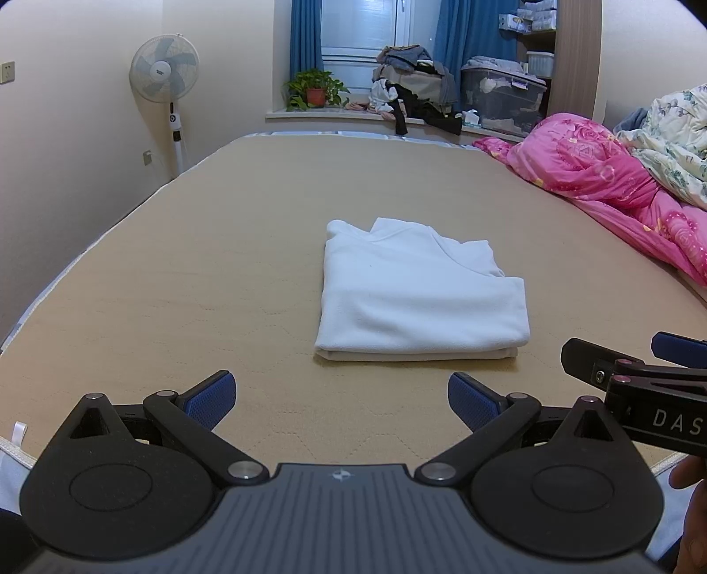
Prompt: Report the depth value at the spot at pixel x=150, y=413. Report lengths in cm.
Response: 7.9 cm

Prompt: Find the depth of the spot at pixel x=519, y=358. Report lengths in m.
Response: 0.353 m

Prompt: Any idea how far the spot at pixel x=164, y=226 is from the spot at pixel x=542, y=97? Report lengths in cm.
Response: 247.3 cm

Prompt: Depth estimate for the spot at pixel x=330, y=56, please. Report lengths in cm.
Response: 215.5 cm

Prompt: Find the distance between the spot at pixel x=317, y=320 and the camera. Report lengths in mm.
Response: 392 mm

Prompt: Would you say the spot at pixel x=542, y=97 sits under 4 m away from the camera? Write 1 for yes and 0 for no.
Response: 1

